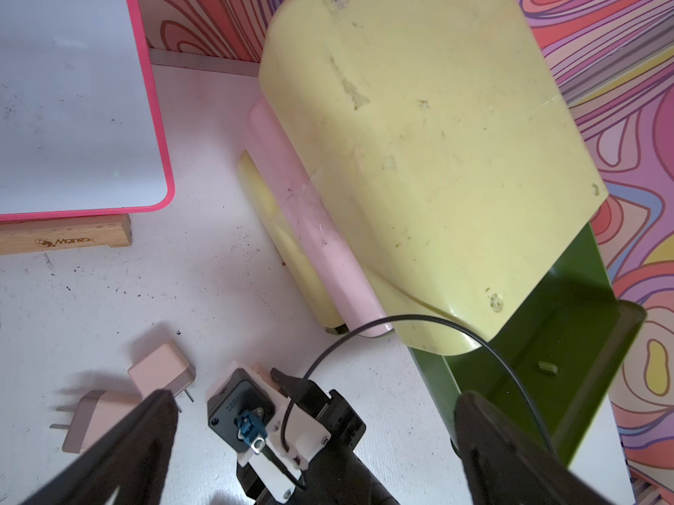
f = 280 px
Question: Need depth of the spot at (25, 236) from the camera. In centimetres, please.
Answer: 20 centimetres

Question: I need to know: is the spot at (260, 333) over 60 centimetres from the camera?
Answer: no

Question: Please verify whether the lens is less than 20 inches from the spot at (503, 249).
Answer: yes

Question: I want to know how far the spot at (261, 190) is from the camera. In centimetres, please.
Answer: 28 centimetres

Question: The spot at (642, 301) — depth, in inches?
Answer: 22 inches

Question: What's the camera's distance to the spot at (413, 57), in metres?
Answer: 0.16 metres

